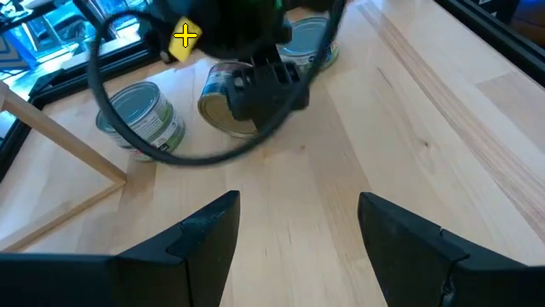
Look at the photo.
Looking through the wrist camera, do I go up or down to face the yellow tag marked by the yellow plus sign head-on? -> up
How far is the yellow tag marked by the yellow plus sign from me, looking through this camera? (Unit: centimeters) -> 19.6
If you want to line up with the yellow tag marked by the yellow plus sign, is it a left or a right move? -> left
